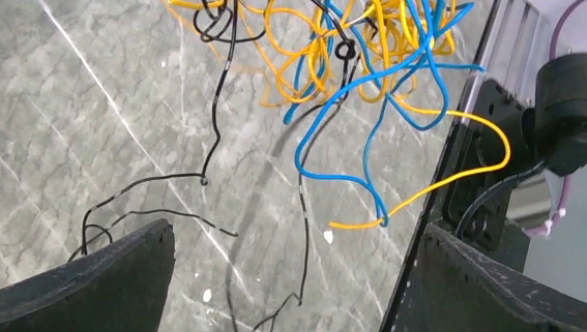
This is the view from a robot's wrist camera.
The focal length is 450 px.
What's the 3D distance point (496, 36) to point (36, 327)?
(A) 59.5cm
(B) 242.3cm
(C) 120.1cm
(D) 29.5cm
A
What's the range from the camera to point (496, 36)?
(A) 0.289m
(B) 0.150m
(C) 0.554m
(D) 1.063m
C
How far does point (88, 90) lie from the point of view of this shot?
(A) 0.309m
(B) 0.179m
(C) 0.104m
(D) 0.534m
A
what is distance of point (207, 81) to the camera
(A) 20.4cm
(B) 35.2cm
B
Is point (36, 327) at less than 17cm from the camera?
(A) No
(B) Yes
B
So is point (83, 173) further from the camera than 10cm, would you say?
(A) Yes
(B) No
A
